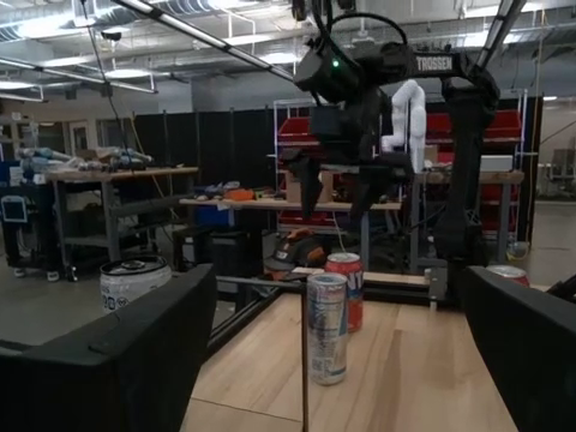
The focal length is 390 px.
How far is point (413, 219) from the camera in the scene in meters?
2.640

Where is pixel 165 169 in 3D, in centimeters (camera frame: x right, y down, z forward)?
(-119.6, -45.2, 389.1)

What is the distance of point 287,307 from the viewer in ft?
2.484

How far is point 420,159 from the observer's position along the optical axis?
2.484 metres

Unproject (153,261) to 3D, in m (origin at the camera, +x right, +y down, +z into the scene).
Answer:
(-0.122, 0.041, 0.360)

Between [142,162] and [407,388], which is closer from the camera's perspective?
[407,388]

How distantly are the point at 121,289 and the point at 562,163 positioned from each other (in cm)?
548.0

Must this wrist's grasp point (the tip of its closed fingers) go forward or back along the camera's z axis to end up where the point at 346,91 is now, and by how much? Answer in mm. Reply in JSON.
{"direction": "forward", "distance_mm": 388}

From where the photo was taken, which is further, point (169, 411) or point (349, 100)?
point (349, 100)

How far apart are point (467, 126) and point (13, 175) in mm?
3831

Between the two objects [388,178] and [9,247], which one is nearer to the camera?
[388,178]

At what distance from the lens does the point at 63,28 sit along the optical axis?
4.293 meters

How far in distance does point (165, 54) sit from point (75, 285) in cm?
313.6

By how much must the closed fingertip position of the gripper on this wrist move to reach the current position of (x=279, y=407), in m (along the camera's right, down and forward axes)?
(-0.028, 0.206, 0.348)

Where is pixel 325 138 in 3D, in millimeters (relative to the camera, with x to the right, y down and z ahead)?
(49, -98, 492)

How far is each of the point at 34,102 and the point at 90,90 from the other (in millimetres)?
681

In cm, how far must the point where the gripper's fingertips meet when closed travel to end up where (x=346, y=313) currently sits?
41.3

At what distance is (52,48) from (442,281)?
19.000 ft

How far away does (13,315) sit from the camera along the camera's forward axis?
2877mm

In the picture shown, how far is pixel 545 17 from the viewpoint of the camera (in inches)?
157.03

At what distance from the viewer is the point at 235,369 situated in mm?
547

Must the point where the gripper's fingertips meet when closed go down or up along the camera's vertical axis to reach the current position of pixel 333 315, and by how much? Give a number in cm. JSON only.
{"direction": "down", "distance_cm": 10.5}

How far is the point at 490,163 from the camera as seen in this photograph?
93.92 inches

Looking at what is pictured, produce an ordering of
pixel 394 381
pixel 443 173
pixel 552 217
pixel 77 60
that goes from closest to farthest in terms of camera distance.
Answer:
pixel 394 381 < pixel 443 173 < pixel 552 217 < pixel 77 60

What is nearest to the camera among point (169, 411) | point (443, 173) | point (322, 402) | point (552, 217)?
point (169, 411)

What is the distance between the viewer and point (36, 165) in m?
3.281

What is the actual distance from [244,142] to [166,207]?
48.43 inches
